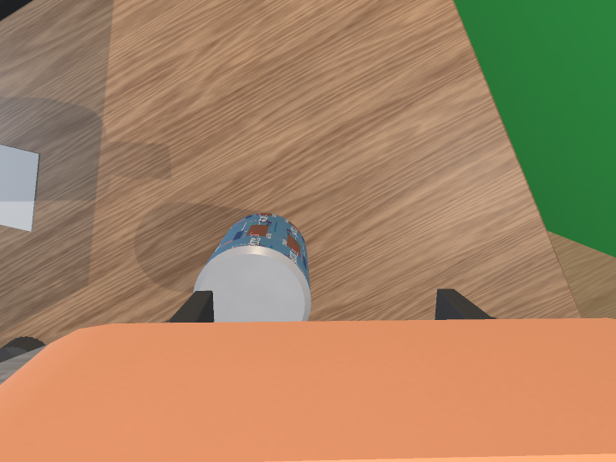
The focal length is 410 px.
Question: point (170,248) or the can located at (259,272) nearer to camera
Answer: The can located at (259,272).

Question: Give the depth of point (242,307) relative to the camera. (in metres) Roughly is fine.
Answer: 0.25 m or so.

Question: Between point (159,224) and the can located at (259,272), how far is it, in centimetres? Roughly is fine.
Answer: About 15 cm, straight-line.

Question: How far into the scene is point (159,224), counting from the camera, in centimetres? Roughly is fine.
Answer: Roughly 35 cm from the viewpoint.

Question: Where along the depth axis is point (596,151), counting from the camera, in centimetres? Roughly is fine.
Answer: Roughly 69 cm from the viewpoint.

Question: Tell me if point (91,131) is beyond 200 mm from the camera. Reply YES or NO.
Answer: YES

